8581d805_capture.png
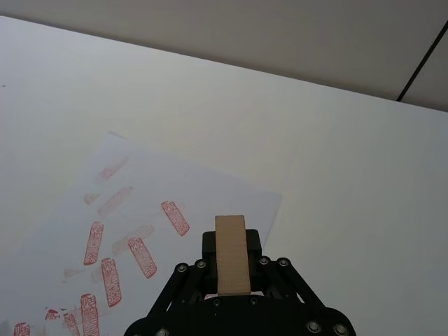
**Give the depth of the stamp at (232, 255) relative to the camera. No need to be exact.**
Around 6in.

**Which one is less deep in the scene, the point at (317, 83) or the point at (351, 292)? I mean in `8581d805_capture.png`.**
The point at (351, 292).

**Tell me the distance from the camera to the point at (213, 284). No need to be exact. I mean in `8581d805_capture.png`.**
Around 6in.

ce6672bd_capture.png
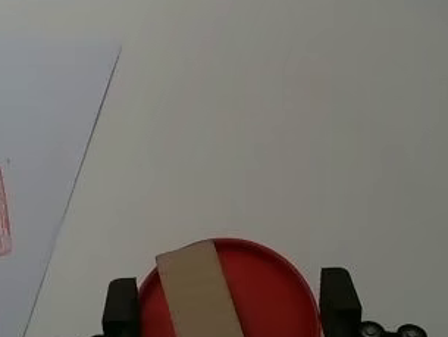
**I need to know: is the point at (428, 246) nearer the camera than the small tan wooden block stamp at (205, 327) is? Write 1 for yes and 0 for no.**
0

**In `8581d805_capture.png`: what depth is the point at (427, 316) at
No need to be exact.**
Around 9in.

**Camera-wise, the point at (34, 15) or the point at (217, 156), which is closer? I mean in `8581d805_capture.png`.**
The point at (217, 156).

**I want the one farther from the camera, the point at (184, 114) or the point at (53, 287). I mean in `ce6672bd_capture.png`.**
The point at (184, 114).

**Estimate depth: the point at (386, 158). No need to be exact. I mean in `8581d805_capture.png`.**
Around 12in.

